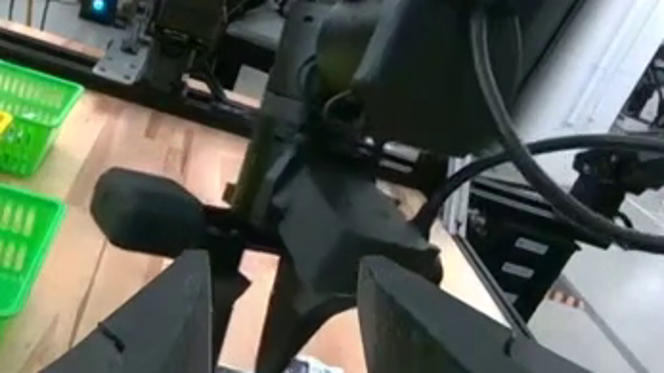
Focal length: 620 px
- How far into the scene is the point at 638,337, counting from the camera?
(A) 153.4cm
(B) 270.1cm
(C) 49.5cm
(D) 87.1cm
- (B)
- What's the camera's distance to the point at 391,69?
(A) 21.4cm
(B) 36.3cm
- (A)
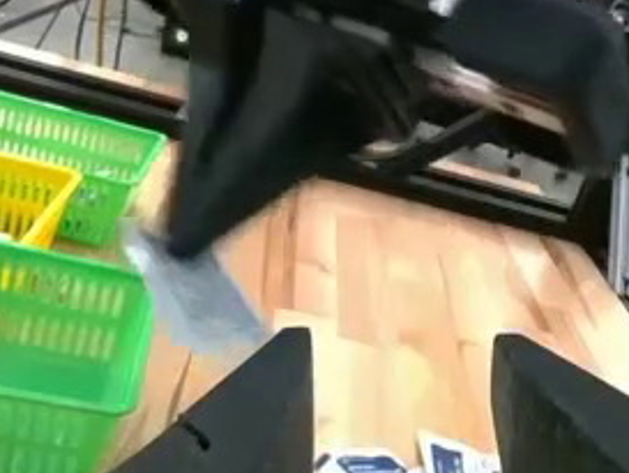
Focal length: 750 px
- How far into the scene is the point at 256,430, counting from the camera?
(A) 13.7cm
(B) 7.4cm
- (B)
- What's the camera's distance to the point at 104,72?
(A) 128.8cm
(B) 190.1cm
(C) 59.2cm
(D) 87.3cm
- (D)
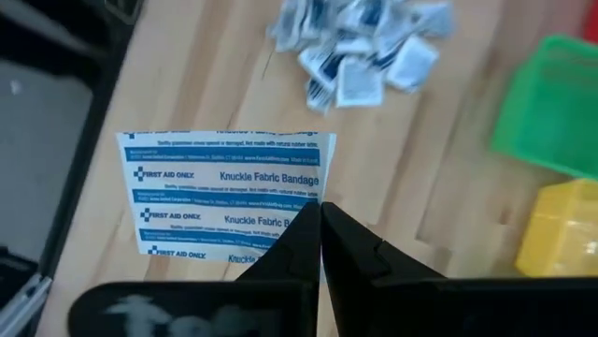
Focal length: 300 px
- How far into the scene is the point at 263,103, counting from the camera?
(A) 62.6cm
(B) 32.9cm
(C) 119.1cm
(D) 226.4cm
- (B)
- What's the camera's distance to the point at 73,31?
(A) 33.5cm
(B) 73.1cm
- (A)
